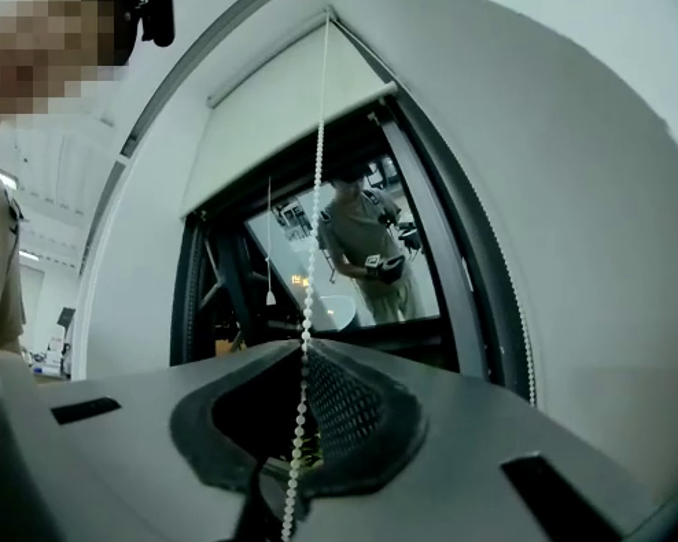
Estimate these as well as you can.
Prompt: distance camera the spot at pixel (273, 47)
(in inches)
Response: 22.9 inches

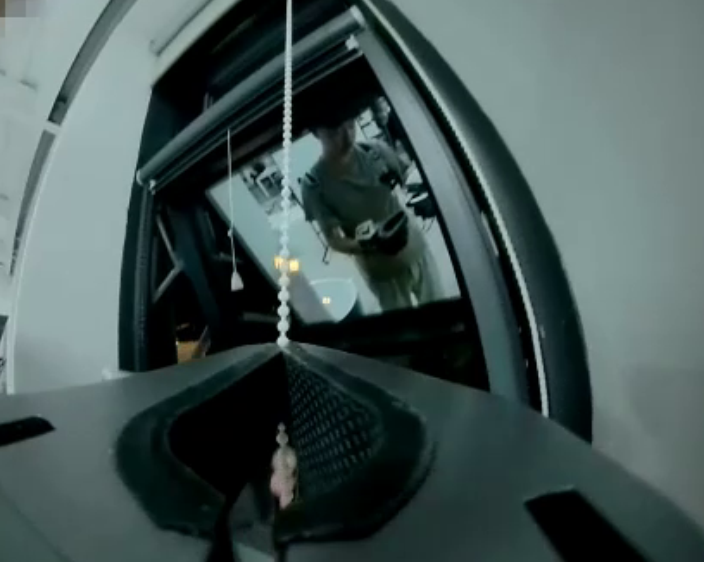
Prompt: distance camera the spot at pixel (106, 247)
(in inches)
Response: 18.2 inches

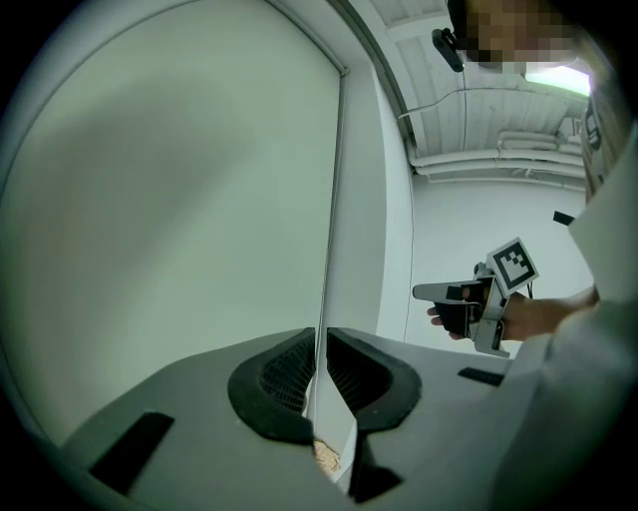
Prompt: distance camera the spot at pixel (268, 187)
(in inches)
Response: 11.3 inches

